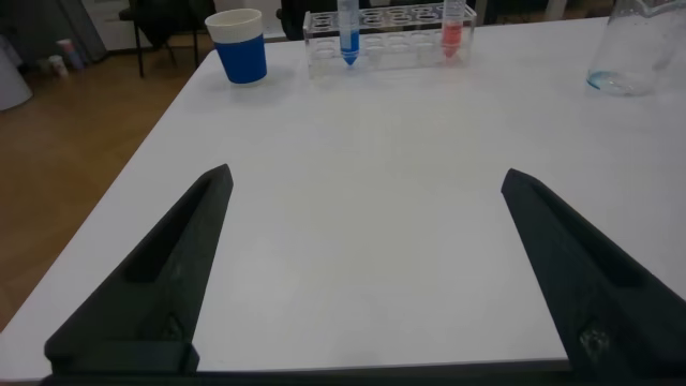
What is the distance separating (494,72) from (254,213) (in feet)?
1.286

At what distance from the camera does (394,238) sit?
0.932 ft

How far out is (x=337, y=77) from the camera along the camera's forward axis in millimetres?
508

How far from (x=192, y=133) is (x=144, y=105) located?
2007mm

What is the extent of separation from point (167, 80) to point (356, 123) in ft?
7.712

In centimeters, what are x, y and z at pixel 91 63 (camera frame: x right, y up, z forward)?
(-193.3, 101.0, 270.0)

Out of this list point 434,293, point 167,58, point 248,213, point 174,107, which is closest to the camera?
point 434,293

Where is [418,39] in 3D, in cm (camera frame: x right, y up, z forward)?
(13.9, 26.0, 58.6)

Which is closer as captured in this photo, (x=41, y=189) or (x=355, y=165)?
(x=355, y=165)

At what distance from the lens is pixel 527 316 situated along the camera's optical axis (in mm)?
228

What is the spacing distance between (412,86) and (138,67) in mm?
2582

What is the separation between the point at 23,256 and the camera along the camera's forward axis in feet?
4.115

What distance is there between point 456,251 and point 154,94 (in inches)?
94.16

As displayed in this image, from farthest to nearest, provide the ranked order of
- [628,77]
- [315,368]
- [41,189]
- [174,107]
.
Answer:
1. [41,189]
2. [174,107]
3. [628,77]
4. [315,368]

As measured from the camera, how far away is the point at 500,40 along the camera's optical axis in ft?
1.877

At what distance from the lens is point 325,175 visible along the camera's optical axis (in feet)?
1.147

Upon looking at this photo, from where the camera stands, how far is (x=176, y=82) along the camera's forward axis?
2312mm

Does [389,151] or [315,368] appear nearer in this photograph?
[315,368]

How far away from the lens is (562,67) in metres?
0.486

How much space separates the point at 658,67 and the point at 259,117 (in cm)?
46.4

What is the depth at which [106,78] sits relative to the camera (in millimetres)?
2452

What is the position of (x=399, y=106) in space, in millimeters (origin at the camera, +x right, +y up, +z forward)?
(79, 107, 436)

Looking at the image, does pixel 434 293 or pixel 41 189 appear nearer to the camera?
pixel 434 293
